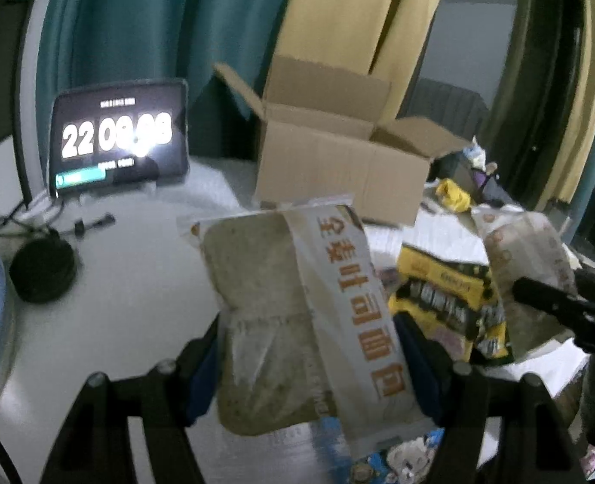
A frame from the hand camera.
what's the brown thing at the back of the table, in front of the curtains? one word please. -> box
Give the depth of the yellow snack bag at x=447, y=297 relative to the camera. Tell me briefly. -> Somewhere near 225 mm.
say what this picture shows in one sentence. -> a gripper is holding a clear-and-white bag of bread over a white table with an open box, a lit screen and some other packets on it.
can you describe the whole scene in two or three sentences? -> a black gripper holds a package of bread with orange chinese writing above a white table. behind it are a screen showing the time and an open cardboard box, with teal and yellow curtains in the background. on the right there are yellow and black packets and another plastic-wrapped package next to a second black gripper or tool.
